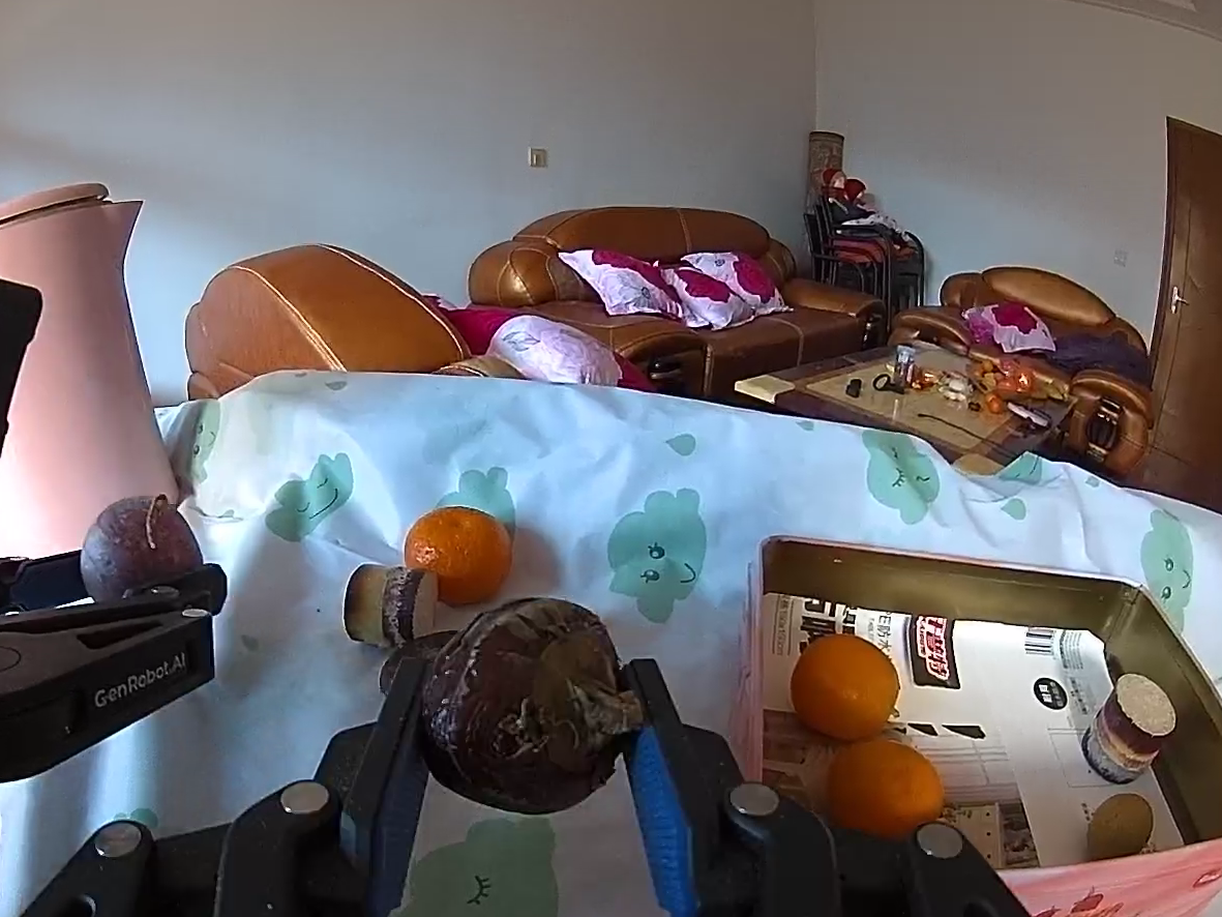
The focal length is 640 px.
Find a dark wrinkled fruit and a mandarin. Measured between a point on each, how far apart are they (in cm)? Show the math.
Dark wrinkled fruit: at (524, 708), depth ≈ 10.1 cm
Mandarin: at (460, 544), depth ≈ 27.2 cm
Gap across the image ≈ 3.2 cm
Depth gap = 27.2 − 10.1 = 17.1 cm
Total distance = √(gap across the image² + depth gap²) = √(3.2² + 17.1²) = 17.4 cm
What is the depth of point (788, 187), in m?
3.697
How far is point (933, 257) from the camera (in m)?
3.356
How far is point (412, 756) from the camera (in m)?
0.094
